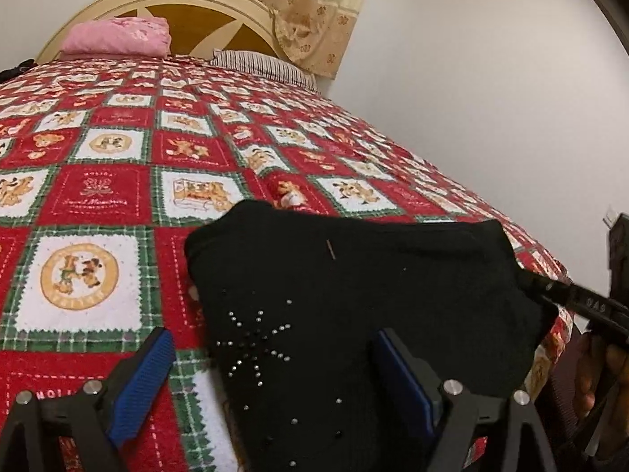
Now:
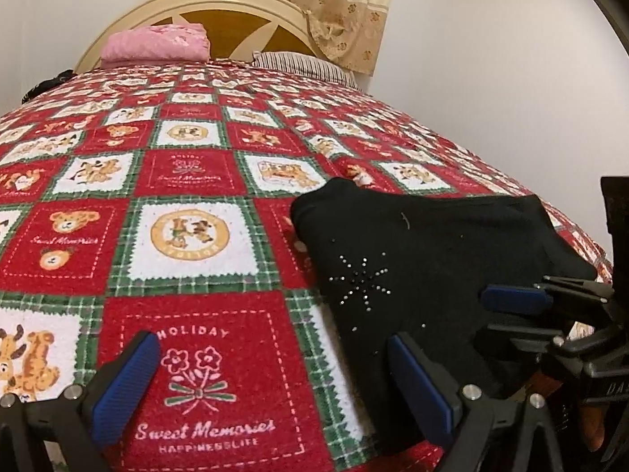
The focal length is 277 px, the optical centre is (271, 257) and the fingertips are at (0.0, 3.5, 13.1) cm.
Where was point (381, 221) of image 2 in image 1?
[292, 258]
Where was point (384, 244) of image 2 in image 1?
[292, 288]
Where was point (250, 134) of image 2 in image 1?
[176, 144]
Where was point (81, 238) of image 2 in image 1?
out of view
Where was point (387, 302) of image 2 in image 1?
[285, 372]
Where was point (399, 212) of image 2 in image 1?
[323, 241]
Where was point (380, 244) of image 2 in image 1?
[286, 289]
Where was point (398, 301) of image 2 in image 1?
[301, 370]
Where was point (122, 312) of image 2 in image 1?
[7, 368]
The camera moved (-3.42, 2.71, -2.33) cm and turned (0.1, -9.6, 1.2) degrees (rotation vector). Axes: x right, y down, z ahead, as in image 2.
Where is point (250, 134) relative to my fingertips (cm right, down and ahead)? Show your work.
Match in image 1: (176, 144)
Lens distortion: too large to triangulate
Estimated depth ≈ 31.4 cm
Right of the camera ≈ -2.6 cm
Down from the camera ≈ -15.0 cm
Offset = (right, down, depth) - fingertips = (-2.6, -15.0, 31.4) - (0.0, 3.5, 13.1) = (-2.6, -18.5, 18.3) cm
Between the fingers? no
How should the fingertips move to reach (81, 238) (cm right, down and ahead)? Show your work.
Match in image 1: out of view, so can't triangulate
Estimated depth ≈ 14.2 cm
Right of the camera ≈ -11.8 cm
Down from the camera ≈ -1.1 cm
Offset = (right, down, depth) - fingertips = (-11.8, -1.1, 14.2) - (0.0, 3.5, 13.1) = (-11.8, -4.6, 1.1) cm
Between the fingers? no
